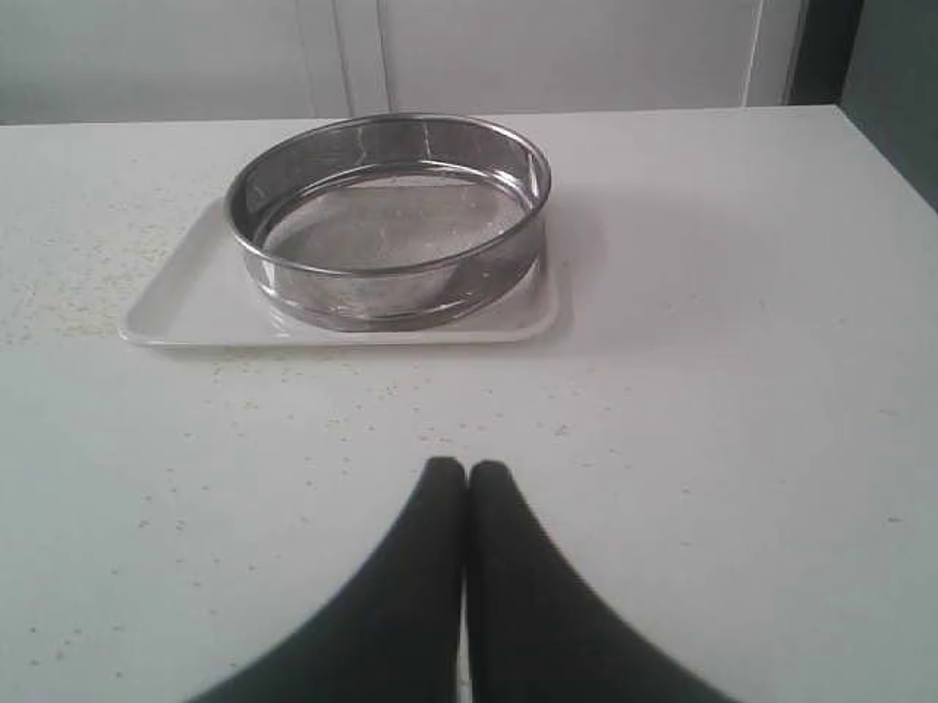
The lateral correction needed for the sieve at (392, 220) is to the left.
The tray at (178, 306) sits 38 cm from the gripper's fingertips.
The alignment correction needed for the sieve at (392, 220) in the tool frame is 5 cm to the left and 4 cm down.
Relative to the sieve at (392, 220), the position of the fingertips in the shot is lower.
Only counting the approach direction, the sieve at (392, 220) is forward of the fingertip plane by 42 cm.
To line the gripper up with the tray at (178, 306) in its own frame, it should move 18 cm to the left and 8 cm down.
